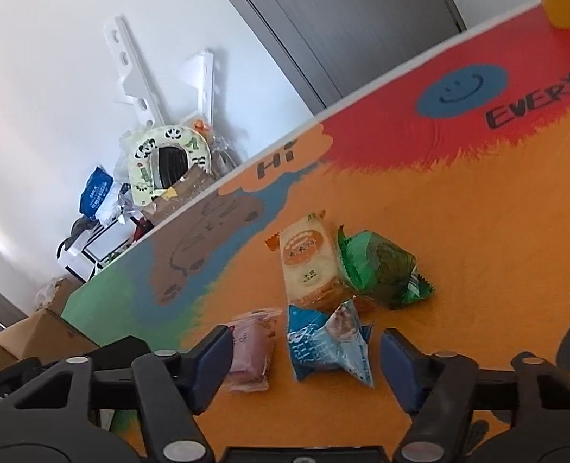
What's the camera depth reading for the spot at pixel 449,10?

1554 millimeters.

How far into the scene is the spot at pixel 61,109, counting from the camera?

1765 millimeters.

Find the depth of the spot at pixel 410,154.

306 millimeters.

Judging from the image, how far is the spot at pixel 61,109 from the spot at pixel 21,276?

1367 millimeters.

Which is the more distant of the spot at pixel 521,1 and the spot at pixel 150,246?

The spot at pixel 521,1.

Judge whether the spot at pixel 513,104 lies more than 600 millimeters away from the camera.

Nope.

The spot at pixel 21,276: less than 1800 millimeters from camera?

Nope.

Distance between the spot at pixel 410,154 and the spot at pixel 513,104 please

95 millimeters.

